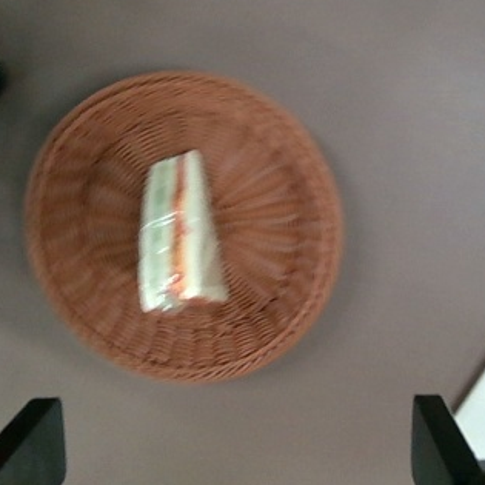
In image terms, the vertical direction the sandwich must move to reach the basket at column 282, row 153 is up.
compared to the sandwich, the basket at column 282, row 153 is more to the right in this shot.
